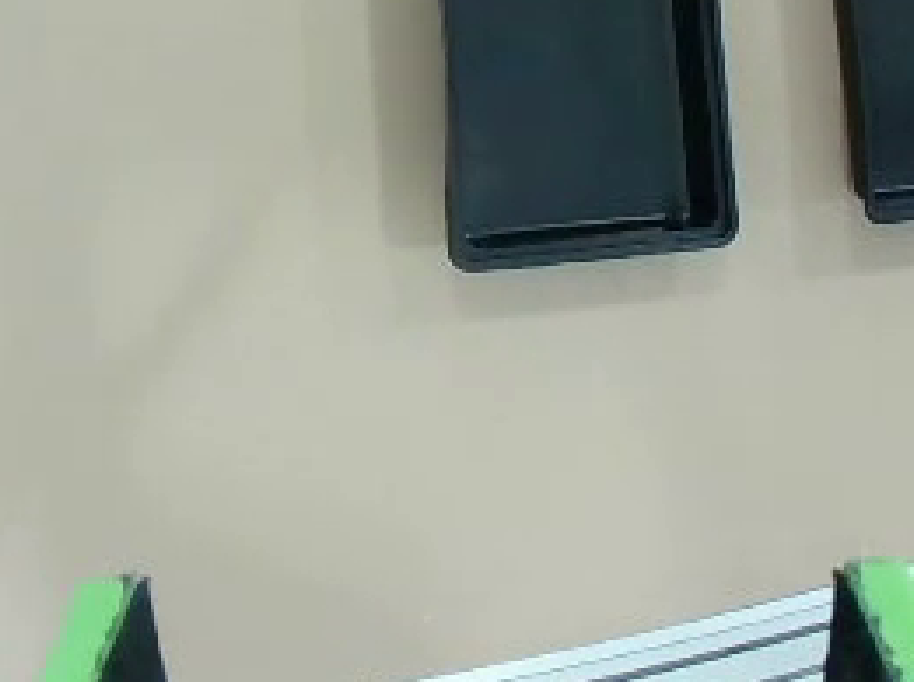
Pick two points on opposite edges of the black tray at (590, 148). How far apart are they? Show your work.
Actual size ≈ 12.8 cm
Opposite edges: (447, 57), (720, 39)
Size in pixels = √((720 - 447)² + (57 - 39)²) = 274 px
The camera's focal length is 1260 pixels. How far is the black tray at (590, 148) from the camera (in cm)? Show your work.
Depth = focal length × actual size / size in pixels = 1260 × 12.8 / 274 = 58.9 cm
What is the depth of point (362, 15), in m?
0.560
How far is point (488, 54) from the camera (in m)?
0.577
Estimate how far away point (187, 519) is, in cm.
53.9
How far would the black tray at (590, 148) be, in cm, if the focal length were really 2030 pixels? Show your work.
Depth = focal length × actual size / size in pixels = 2030 × 12.8 / 274 = 94.8 cm
